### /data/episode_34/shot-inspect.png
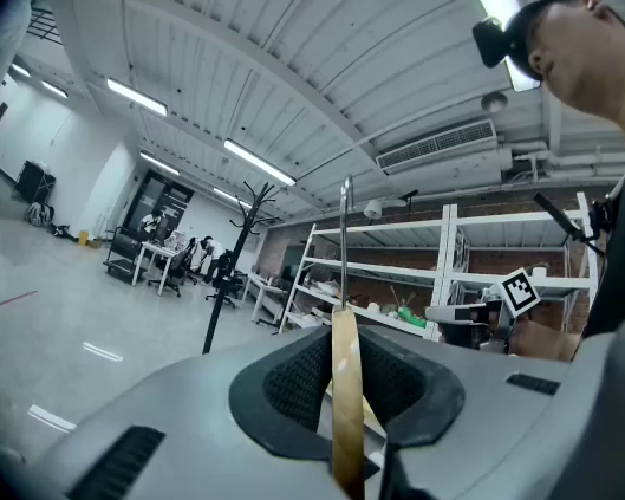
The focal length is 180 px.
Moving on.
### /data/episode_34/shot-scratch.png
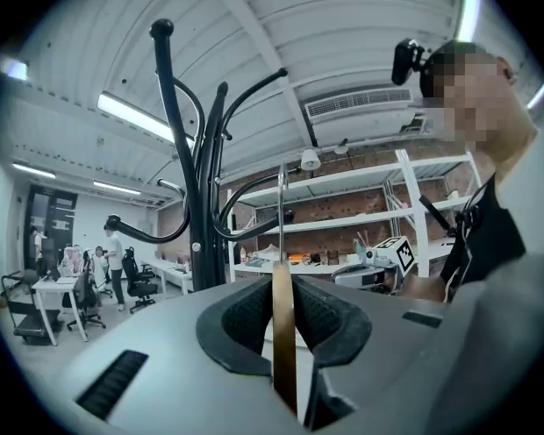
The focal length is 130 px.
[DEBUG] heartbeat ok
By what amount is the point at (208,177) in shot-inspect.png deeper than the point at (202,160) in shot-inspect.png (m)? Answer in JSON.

{"estimate_m": 0.59}

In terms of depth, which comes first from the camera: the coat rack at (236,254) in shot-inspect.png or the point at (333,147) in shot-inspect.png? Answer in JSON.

{"estimate": "coat rack at (236,254) in shot-inspect.png"}

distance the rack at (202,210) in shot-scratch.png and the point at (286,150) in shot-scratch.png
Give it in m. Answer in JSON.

{"estimate_m": 2.43}

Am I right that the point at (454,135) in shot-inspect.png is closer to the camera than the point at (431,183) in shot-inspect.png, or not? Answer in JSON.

{"estimate": true}

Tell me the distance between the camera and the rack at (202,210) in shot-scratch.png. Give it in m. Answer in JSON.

{"estimate_m": 0.17}

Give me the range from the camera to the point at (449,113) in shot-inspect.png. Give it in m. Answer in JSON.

{"estimate_m": 1.10}

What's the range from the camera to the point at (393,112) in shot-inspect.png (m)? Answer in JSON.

{"estimate_m": 1.36}

